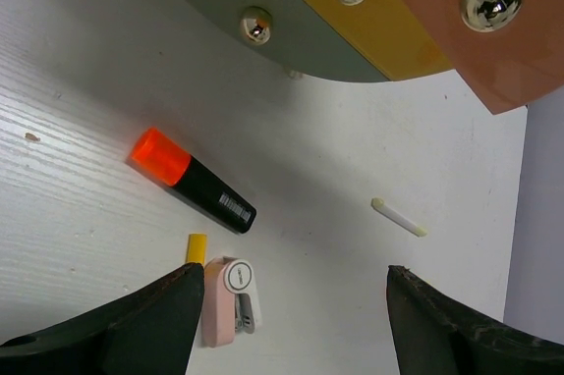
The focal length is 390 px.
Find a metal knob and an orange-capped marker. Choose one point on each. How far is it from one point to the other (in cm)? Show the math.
Metal knob: pixel (487, 10), depth ≈ 14.1 cm
Orange-capped marker: pixel (155, 152), depth ≈ 25.2 cm
Difference in the image plane ≈ 16.9 cm
Depth difference = 25.2 - 14.1 = 11.1 cm
Straight-line distance = sqrt(difference in the image plane^2 + depth difference^2) = sqrt(16.9^2 + 11.1^2) = 20.2 cm
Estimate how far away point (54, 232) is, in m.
0.23
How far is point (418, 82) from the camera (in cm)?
51.6
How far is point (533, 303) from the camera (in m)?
0.81
